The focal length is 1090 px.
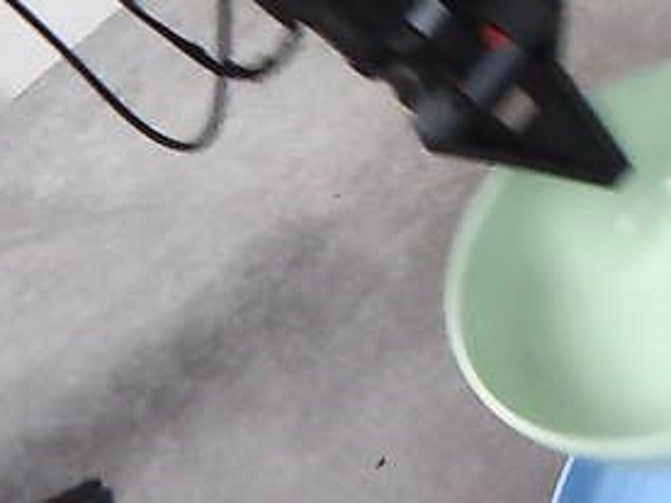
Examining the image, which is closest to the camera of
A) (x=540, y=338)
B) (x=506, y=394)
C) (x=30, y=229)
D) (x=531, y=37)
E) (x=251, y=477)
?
(x=531, y=37)

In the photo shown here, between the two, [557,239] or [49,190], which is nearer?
[557,239]

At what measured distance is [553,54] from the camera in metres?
0.337

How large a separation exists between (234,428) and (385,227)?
0.423 feet

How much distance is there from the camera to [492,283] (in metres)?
0.382

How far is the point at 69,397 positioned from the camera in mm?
609

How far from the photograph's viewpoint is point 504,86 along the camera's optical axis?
0.333 metres

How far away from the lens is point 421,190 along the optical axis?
1.923 feet

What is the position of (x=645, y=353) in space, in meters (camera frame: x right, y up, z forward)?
(0.108, -0.036, 0.374)

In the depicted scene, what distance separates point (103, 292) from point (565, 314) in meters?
0.340

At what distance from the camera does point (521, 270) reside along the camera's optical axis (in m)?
0.388

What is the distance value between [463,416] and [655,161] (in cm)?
15.5

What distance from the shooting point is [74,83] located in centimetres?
82.8

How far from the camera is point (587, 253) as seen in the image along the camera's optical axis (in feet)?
1.286

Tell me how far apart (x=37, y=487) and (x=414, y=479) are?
0.687 ft

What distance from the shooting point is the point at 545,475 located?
1.441ft

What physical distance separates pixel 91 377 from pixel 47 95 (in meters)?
0.294

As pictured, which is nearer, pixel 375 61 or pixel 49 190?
pixel 375 61

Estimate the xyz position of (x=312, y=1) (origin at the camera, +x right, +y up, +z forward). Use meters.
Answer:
(-0.006, 0.074, 0.327)

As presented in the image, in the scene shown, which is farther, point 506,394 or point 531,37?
point 506,394

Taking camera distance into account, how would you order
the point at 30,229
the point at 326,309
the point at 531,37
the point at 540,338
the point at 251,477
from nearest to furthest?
the point at 531,37
the point at 540,338
the point at 251,477
the point at 326,309
the point at 30,229

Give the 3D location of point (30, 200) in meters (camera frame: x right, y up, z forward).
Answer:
(-0.194, 0.033, 0.753)

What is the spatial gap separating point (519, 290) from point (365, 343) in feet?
0.520
